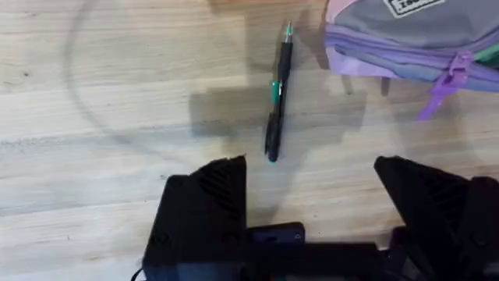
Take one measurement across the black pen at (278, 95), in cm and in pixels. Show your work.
Physical size ≈ 14.1 cm
Endpoints: (270, 160), (288, 23)
Size in the image = √((288 - 270)² + (160 - 23)²) = 138 px
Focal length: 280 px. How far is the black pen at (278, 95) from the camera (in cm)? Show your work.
Depth = focal length × physical size / size in the image = 280 × 14.1 / 138 = 28.6 cm
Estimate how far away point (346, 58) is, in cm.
26.0
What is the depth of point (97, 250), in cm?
35.8
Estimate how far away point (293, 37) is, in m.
0.275
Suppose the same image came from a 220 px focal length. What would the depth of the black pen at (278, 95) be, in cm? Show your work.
Depth = focal length × physical size / size in the image = 220 × 14.1 / 138 = 22.5 cm
